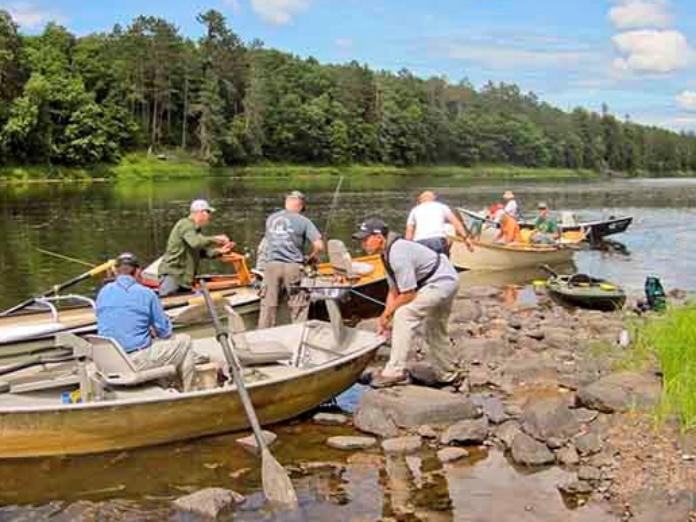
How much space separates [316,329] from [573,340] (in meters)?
4.05

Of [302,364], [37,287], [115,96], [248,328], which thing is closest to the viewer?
[302,364]

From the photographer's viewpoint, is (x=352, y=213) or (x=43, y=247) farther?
(x=352, y=213)

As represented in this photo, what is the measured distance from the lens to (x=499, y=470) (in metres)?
7.14

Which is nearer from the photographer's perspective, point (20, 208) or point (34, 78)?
point (20, 208)

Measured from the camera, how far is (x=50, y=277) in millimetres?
18610

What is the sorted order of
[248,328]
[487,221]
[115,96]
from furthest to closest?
[115,96] → [487,221] → [248,328]

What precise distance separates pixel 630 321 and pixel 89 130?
60.7 m

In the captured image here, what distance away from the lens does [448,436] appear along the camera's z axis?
7.73 m

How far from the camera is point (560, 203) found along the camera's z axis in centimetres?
5161

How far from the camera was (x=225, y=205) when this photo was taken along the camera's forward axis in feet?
134

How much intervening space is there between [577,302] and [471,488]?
8900mm

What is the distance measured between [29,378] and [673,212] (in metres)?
41.5

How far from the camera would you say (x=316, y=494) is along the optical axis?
6713 mm

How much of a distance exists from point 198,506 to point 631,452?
3601mm

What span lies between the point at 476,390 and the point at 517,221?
15235mm

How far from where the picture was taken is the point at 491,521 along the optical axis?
20.2 ft

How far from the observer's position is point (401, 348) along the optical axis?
29.7ft

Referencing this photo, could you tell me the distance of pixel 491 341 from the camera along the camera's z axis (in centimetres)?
1098

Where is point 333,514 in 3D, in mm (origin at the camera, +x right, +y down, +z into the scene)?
(-109, 1946, 6327)

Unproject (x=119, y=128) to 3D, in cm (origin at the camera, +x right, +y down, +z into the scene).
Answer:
(-2028, -1173, 7253)

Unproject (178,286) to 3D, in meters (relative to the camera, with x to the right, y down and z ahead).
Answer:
(-2.30, 0.35, 11.13)

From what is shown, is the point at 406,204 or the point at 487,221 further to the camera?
the point at 406,204
